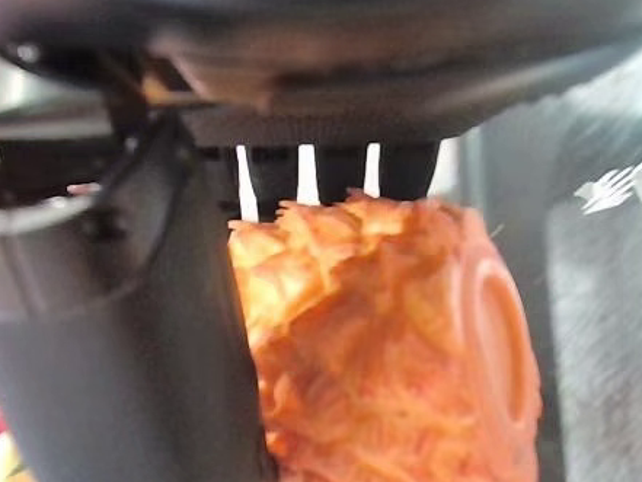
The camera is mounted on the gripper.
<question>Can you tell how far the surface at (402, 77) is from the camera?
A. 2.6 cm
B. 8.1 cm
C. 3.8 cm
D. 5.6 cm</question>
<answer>D</answer>
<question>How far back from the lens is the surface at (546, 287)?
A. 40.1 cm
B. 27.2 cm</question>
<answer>B</answer>
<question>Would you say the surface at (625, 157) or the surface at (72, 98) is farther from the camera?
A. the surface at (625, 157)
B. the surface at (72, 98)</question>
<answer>A</answer>
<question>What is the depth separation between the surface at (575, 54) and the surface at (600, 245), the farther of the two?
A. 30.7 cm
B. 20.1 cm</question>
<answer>B</answer>
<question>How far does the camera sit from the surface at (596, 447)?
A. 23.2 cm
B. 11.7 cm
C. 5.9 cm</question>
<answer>A</answer>
